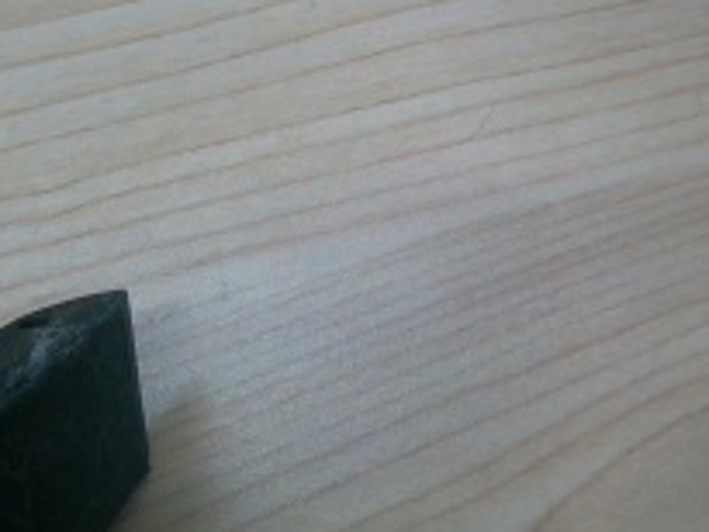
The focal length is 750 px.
Of pixel column 506, row 247 and pixel column 683, row 523, the more remote from the camera is pixel column 506, row 247.
When pixel column 589, row 25 and pixel column 340, row 519 are compared by distance to the camera, the closer is pixel column 340, row 519.
Along the camera's viewing axis, pixel column 150, row 437 is 10.1 cm out.
